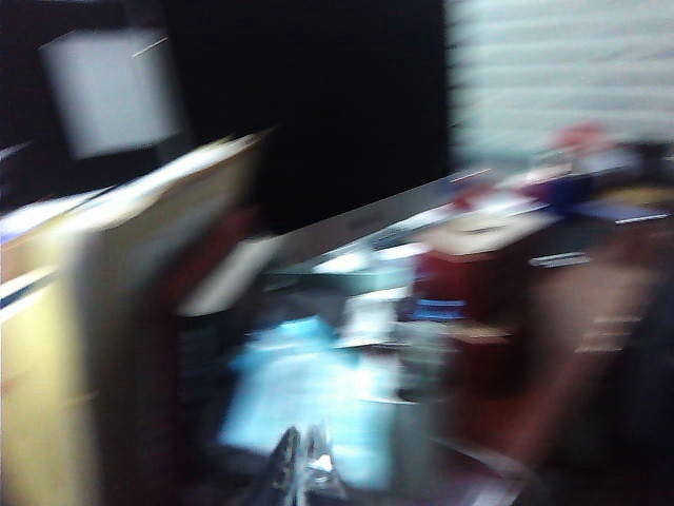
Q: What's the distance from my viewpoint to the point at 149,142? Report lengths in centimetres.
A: 102
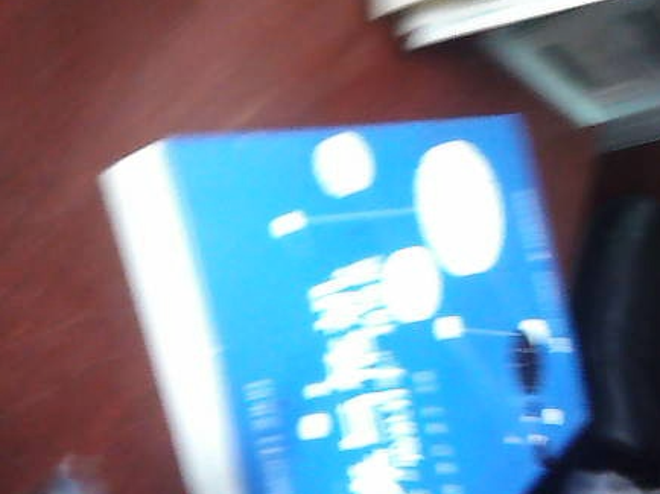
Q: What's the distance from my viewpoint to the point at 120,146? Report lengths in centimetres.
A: 20
